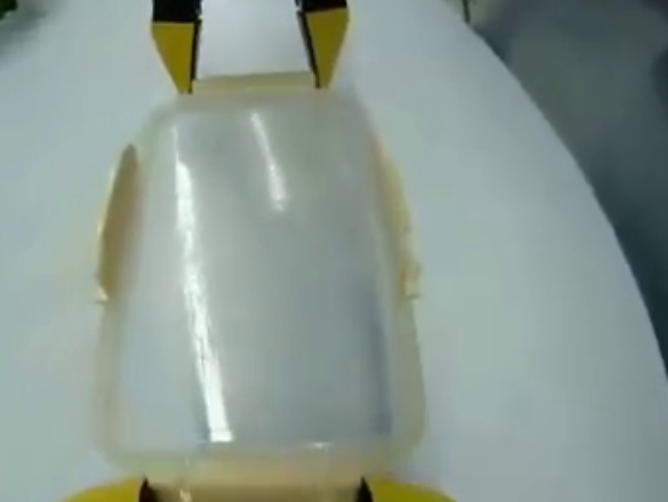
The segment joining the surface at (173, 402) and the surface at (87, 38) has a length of 18.5 inches.
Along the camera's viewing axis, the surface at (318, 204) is 8.4 inches out.
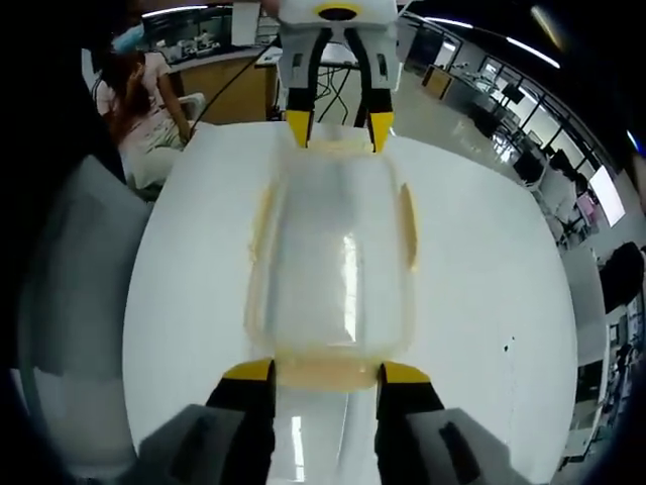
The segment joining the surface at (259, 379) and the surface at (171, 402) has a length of 8.0 inches.
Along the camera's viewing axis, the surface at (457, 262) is 11.8 inches out.
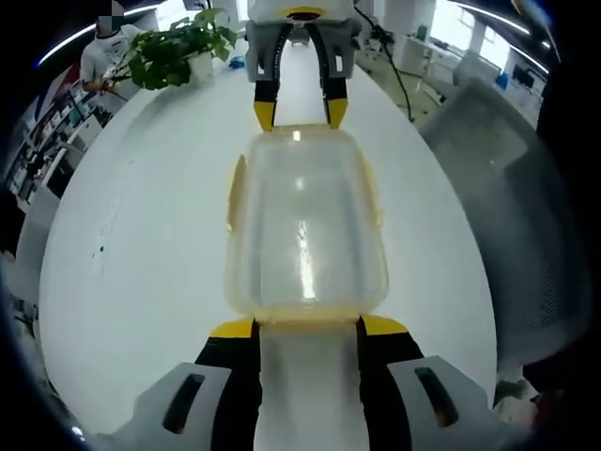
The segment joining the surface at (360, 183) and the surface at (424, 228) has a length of 3.9 inches.
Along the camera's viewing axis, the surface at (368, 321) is 3.6 inches out.
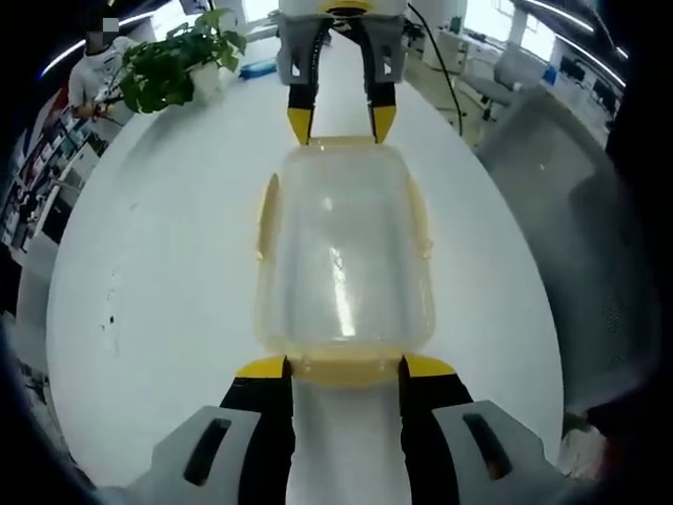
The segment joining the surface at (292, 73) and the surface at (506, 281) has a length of 11.4 inches.
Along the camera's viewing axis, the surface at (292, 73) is 5.2 inches out.
